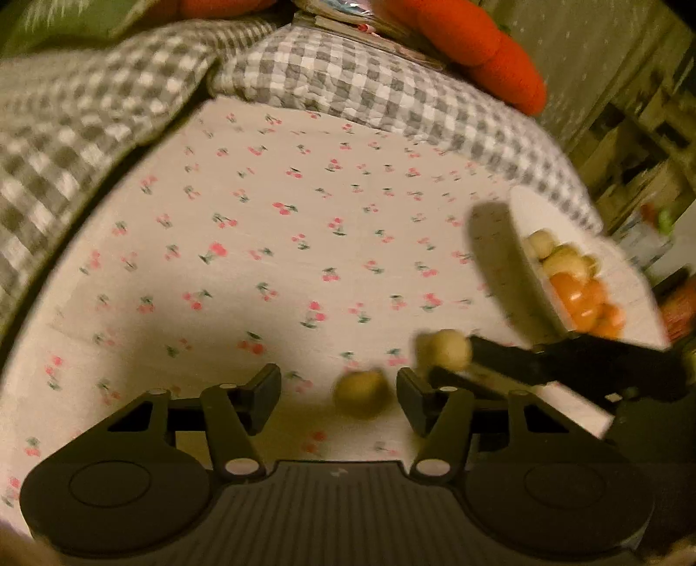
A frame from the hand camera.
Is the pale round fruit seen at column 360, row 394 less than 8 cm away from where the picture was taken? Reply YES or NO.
NO
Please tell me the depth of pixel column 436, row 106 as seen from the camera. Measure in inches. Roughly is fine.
Around 13 in.
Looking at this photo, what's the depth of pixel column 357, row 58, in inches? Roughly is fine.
It's about 12 in away.
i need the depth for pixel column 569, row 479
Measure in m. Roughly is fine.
I'd estimate 0.05 m.
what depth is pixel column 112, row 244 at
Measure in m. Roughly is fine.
Around 0.17 m.
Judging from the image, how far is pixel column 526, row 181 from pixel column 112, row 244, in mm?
About 465 mm.
